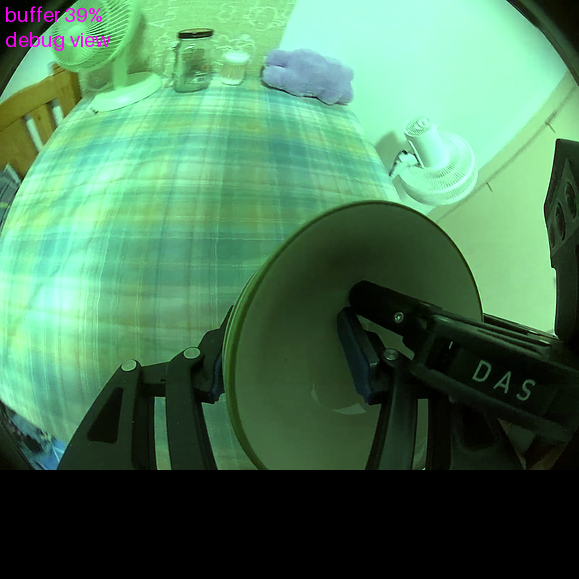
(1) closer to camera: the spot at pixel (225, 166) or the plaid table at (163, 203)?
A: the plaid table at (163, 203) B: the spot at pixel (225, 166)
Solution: A
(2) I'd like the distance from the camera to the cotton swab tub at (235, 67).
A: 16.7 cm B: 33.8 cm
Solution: B
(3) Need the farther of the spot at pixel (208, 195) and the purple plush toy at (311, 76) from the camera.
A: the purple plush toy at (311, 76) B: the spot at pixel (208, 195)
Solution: A
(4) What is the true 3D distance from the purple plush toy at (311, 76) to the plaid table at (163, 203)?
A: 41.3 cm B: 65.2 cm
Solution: A
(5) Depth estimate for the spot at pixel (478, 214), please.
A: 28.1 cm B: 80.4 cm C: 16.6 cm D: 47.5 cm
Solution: B
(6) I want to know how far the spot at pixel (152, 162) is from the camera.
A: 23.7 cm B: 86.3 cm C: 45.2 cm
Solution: A
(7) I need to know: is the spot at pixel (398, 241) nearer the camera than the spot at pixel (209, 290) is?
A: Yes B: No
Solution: A
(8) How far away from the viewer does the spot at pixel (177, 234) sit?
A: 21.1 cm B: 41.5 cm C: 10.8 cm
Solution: A
